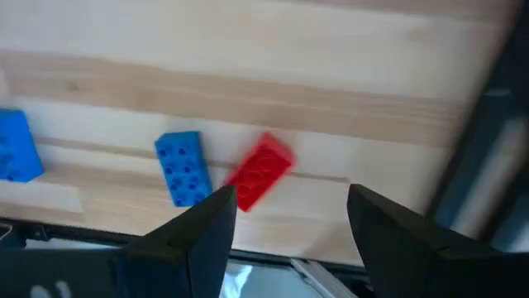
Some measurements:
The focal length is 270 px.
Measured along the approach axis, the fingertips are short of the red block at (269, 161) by 11 cm.
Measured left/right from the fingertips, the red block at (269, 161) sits 1 cm to the left.
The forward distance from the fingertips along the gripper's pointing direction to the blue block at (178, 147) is 11 cm.
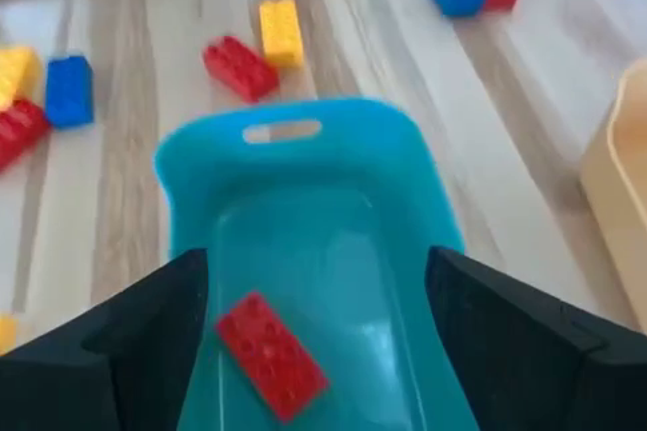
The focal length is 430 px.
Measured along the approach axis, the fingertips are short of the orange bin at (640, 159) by 19 cm.
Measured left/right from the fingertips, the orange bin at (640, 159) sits 24 cm to the right.
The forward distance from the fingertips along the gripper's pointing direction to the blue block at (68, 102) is 25 cm.
